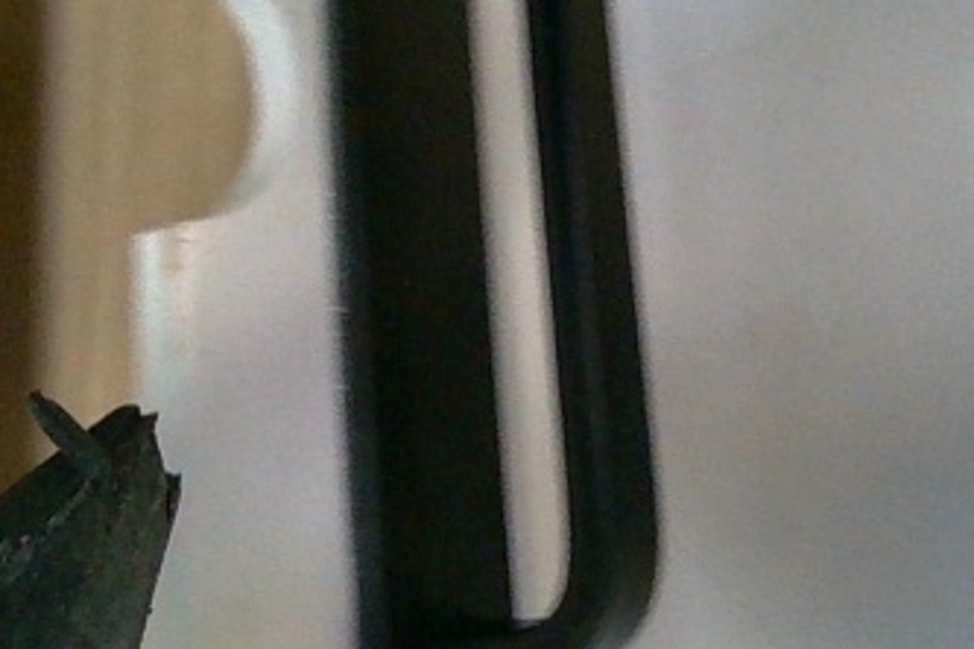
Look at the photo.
How much lateral travel brings the tool tip in line with the white-fronted wooden drawer near <867, 247> (centimetres)? 8.4 cm right.
Determine the axial distance between the fingertips and the white-fronted wooden drawer near <867, 247>. In centimetres, please. 19.0 cm.
